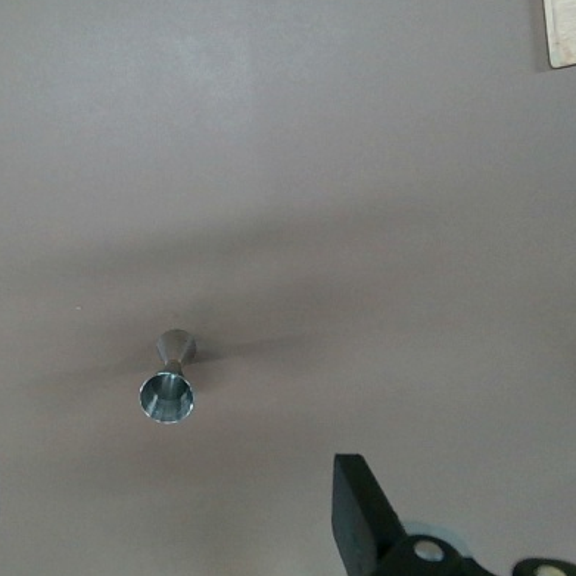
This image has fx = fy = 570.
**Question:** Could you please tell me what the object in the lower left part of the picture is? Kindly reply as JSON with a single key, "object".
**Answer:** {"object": "metal jigger"}

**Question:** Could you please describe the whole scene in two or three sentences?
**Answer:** A small, shiny metal jigger lies on a mostly empty grey surface, with soft shadows around it. Part of a black gripper reaches in from the bottom right edge. A pale, light-coloured object with a rounded corner is just visible at the top right.

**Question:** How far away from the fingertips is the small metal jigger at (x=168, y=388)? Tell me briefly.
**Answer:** Something like 376 millimeters.

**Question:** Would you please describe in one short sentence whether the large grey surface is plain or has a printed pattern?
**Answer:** The grey surface is plain, with no printed pattern, only soft shadows and light across it.

